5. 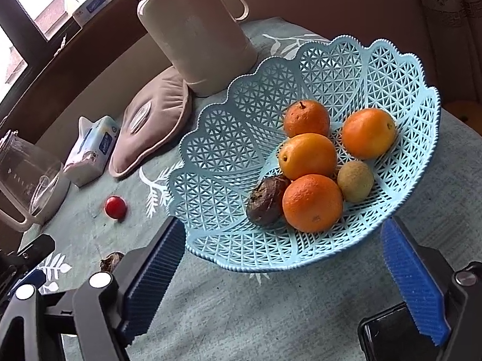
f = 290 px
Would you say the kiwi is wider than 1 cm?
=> yes
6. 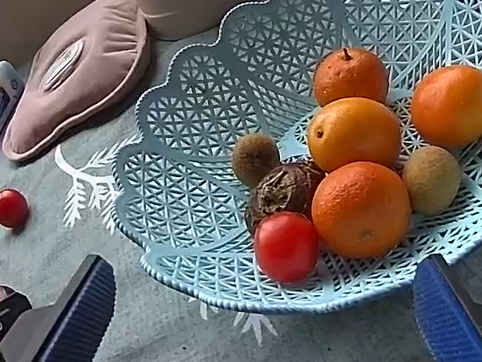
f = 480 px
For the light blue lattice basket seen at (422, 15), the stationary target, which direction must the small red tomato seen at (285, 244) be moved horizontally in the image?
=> right
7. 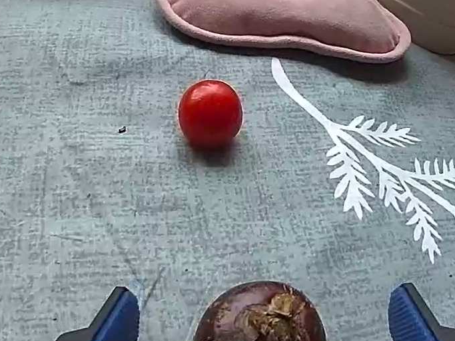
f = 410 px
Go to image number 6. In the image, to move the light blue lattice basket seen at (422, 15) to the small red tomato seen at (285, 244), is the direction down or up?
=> down
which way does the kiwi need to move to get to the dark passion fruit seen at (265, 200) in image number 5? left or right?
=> left
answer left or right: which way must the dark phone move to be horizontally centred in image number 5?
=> left
